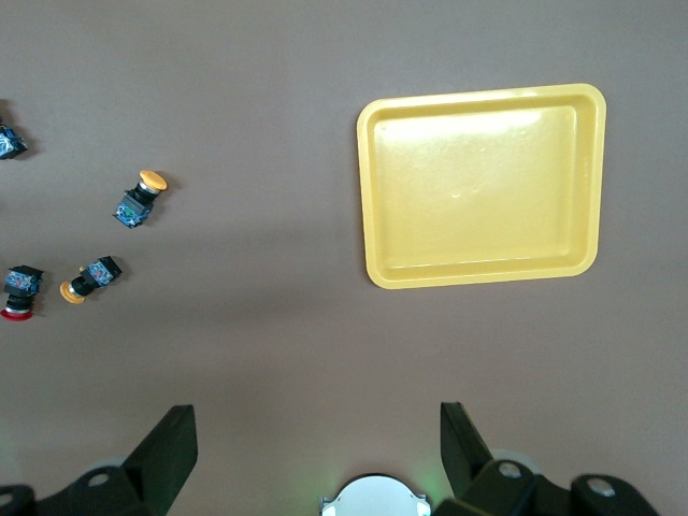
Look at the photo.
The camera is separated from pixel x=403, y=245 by 24.5 inches.
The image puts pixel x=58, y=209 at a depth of 24.1 inches.
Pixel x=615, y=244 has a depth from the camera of 24.3 inches.
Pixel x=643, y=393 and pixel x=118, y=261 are 34.0 inches apart.
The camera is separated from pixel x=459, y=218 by 24.1 inches.
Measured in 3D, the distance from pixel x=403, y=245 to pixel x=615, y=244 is 12.5 inches.
